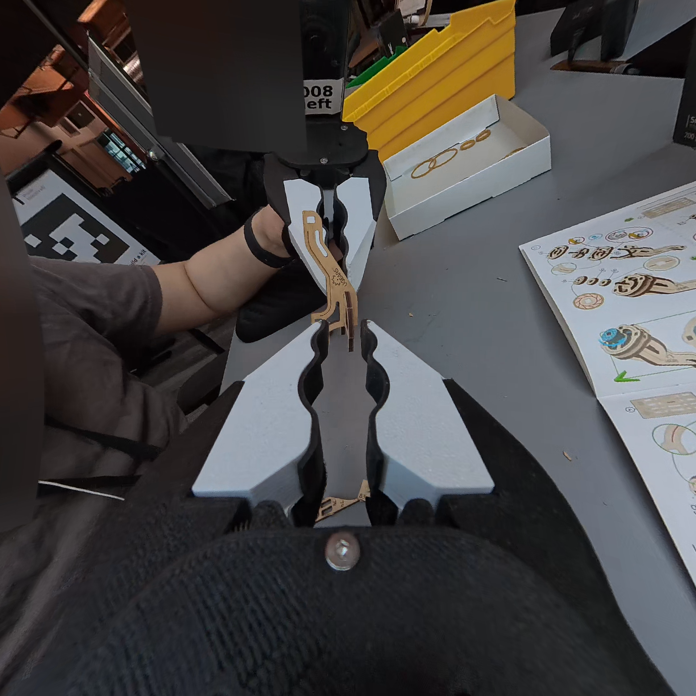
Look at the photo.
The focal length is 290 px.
Does point (656, 66) appear deeper in the image than point (322, 196)? Answer in JSON. -> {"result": true}
Say how far point (432, 377) is from point (656, 66). [mm] Answer in JSON. -> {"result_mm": 486}
What is the distance between the camera and point (432, 377) in mm? Answer in JSON. -> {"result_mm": 96}
Can you tell me which is farther away, point (645, 523) or point (388, 262)? Answer in JSON. -> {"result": "point (388, 262)"}
How far away from the viewer does point (390, 695) sit in mm? Answer in JSON. -> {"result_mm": 37}
Camera distance of point (63, 397) in mm? Answer in JSON. -> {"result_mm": 289}
